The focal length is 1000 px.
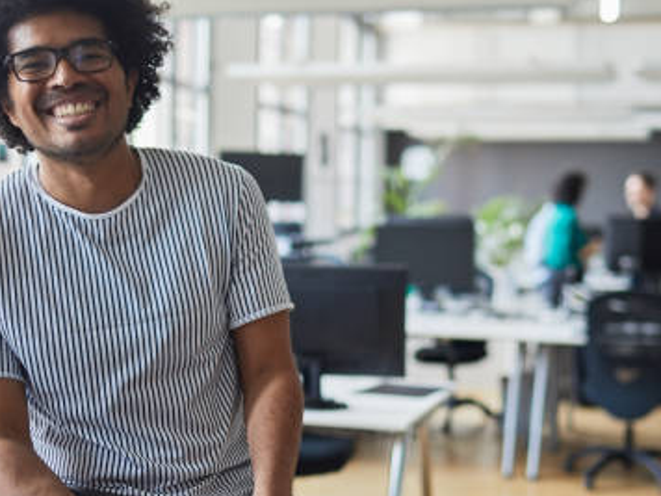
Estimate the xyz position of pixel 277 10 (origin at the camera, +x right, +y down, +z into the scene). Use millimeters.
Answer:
(-225, -1019, 4368)

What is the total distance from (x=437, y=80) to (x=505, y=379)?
2685mm

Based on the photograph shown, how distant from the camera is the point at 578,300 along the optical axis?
6190 millimetres

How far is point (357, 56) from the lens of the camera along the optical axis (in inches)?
520

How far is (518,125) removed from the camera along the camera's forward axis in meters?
12.4

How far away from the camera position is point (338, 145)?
12639 mm

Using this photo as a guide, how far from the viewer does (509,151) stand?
14.5 metres

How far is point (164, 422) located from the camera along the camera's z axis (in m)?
1.57

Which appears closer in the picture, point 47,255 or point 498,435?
point 47,255

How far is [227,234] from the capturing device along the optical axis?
1.67 meters

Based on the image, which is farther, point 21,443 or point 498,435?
point 498,435

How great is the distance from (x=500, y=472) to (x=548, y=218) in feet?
6.65

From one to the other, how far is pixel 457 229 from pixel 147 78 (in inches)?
159

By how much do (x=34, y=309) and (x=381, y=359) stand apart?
6.13ft

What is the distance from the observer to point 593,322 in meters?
5.01

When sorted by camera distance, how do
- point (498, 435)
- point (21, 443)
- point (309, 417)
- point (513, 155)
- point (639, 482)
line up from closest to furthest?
1. point (21, 443)
2. point (309, 417)
3. point (639, 482)
4. point (498, 435)
5. point (513, 155)

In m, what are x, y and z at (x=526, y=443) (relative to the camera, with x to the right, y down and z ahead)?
(1.17, 1.17, 5.92)

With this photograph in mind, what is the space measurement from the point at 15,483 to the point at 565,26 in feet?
41.3

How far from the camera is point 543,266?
258 inches

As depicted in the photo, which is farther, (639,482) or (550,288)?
(550,288)

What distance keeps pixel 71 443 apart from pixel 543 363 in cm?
406

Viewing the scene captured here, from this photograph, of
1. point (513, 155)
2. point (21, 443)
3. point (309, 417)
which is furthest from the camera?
point (513, 155)

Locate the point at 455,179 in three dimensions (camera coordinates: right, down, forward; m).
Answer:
(1.85, -1.01, 14.73)
